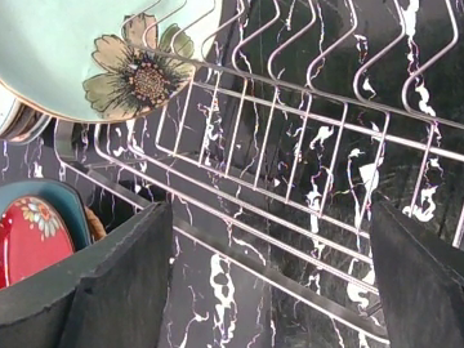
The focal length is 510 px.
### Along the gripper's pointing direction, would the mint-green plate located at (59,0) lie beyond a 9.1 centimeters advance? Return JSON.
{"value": true}

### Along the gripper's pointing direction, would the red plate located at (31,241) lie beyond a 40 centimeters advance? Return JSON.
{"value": false}

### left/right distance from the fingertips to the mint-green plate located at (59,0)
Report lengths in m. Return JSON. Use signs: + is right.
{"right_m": -0.144}

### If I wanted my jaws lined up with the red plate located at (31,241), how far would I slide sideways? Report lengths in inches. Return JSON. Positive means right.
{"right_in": -9.7}

